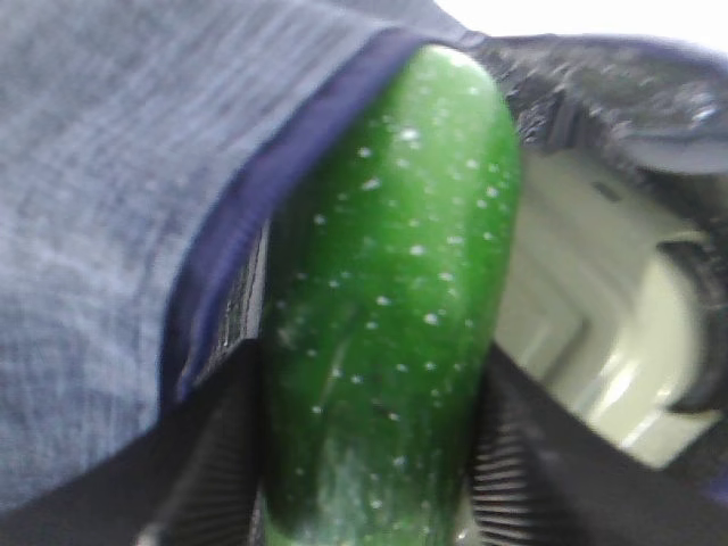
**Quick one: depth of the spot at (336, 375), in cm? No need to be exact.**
About 9 cm from the camera.

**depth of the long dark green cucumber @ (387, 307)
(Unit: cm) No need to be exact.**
Depth: 8 cm.

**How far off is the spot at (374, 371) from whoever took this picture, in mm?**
I'd say 86 mm.

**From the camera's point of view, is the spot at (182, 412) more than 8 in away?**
No

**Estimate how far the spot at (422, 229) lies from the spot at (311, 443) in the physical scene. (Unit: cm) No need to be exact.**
4 cm

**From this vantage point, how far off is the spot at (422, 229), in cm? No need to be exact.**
The depth is 8 cm.

